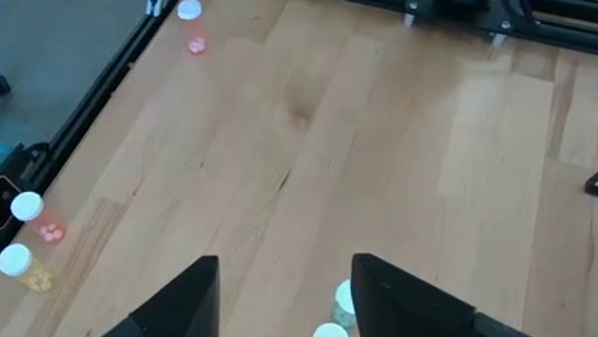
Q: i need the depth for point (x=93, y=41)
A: About 1753 millimetres.
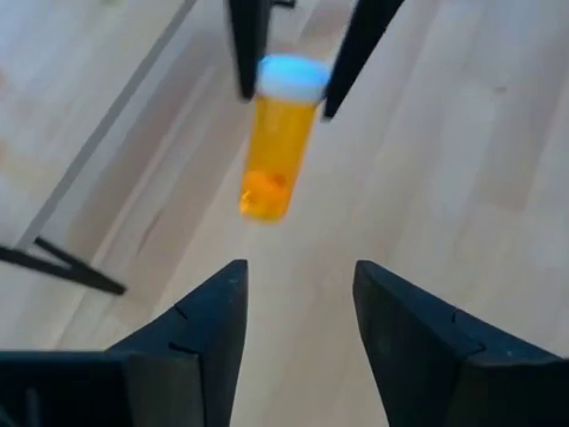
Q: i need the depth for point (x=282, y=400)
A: About 332 millimetres.
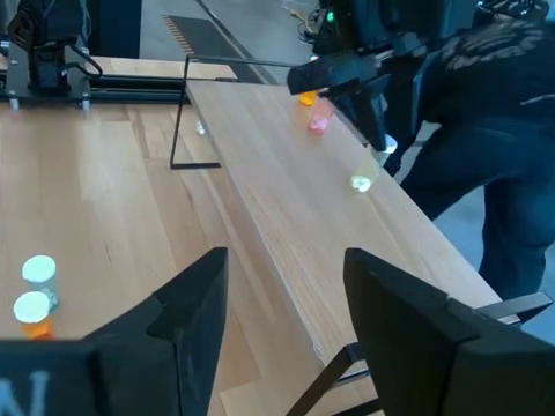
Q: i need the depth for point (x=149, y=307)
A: About 69 millimetres.
